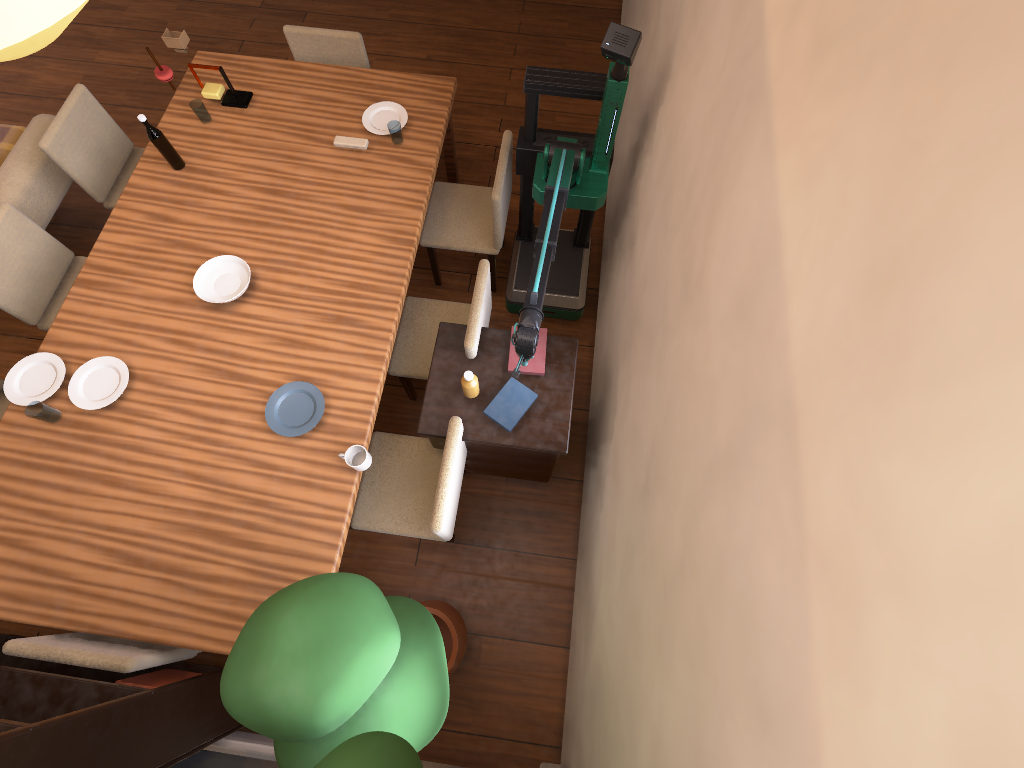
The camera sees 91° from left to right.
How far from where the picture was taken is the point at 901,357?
49.3 centimetres

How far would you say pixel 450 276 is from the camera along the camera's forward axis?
3.319m

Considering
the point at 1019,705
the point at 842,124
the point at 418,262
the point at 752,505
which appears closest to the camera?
the point at 1019,705

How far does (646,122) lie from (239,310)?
203.0 cm

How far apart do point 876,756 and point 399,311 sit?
2197mm

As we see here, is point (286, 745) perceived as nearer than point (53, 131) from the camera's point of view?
Yes

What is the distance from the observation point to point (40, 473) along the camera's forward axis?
2059 mm

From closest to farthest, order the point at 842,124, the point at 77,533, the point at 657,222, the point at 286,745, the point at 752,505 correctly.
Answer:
1. the point at 842,124
2. the point at 752,505
3. the point at 286,745
4. the point at 657,222
5. the point at 77,533

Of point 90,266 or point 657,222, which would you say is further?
point 90,266

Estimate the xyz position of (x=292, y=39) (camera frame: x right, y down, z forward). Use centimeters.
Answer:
(-126.3, -198.2, 291.5)

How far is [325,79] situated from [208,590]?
8.923 ft

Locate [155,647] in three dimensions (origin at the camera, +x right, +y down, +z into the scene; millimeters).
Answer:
(-1346, 995, 1913)

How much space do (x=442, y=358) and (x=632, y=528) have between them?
112.9 cm

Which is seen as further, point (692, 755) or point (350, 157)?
point (350, 157)

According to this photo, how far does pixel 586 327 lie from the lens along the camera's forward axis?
3190 millimetres

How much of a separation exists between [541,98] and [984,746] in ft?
14.241

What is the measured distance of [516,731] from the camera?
239.0 centimetres

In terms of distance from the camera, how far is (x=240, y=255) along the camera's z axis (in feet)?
8.068

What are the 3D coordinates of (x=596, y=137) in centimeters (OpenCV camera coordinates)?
(37.4, -109.1, 224.2)

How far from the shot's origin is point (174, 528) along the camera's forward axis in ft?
6.512

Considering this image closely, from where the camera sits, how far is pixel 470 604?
259.1 cm

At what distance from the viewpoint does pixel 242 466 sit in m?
2.078

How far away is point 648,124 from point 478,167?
176.3 centimetres
